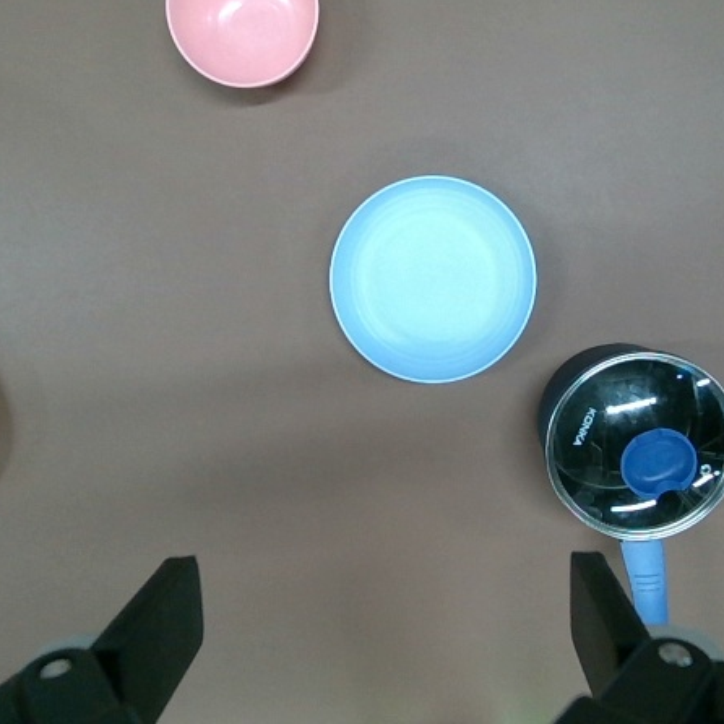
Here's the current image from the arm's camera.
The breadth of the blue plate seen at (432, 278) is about 202 millimeters.
